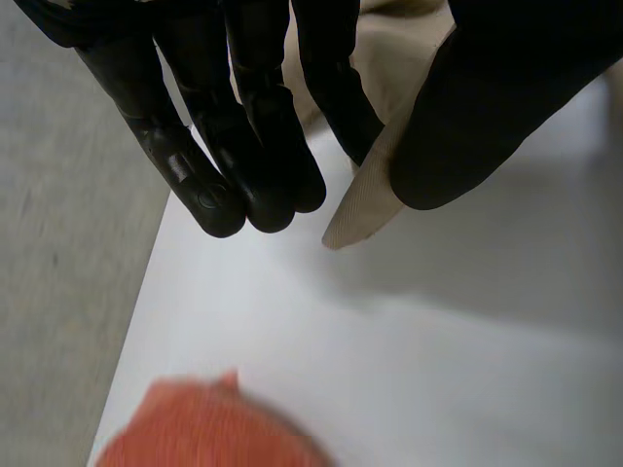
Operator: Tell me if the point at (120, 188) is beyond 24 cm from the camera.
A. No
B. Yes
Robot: B
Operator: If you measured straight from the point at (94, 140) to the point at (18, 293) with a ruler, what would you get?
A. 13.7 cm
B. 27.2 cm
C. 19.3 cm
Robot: C
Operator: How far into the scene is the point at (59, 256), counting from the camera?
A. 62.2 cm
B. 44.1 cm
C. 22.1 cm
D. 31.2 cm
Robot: B
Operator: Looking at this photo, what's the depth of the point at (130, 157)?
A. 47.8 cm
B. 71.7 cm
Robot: A
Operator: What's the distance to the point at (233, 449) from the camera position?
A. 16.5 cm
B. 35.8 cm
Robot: A
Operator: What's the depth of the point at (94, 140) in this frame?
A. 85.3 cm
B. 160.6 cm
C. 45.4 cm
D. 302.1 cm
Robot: C
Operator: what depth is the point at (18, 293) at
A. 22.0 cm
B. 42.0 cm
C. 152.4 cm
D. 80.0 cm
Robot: B
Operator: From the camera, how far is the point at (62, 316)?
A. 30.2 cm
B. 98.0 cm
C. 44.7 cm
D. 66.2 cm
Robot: C
